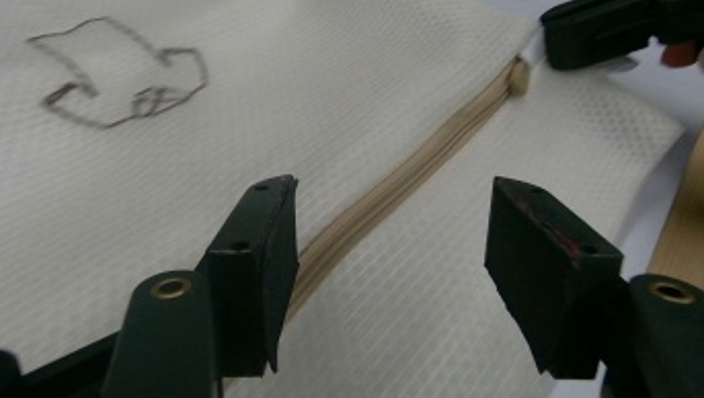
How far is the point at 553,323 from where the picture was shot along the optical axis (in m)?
0.076

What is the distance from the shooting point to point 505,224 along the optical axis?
3.62 inches

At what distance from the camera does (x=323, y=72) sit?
0.212 m

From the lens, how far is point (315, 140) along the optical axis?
182 millimetres

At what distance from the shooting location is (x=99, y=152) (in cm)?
15.5

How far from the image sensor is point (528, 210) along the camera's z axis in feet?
0.281

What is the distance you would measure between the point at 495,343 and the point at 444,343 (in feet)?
0.061

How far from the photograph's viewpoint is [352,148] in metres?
0.181

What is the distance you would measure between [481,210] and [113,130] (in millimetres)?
143

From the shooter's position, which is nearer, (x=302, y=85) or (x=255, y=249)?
(x=255, y=249)

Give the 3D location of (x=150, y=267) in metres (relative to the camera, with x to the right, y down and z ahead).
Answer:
(-0.061, 0.021, 0.135)

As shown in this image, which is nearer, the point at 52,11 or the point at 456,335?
the point at 456,335

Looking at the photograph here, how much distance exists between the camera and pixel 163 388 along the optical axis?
50mm

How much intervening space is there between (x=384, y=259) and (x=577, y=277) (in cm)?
8.6

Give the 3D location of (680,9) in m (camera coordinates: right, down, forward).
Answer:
(0.140, -0.081, 0.187)

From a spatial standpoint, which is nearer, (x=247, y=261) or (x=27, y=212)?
(x=247, y=261)

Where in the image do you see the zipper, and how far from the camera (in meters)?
[399, 181], 0.175 meters

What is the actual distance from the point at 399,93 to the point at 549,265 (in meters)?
0.145
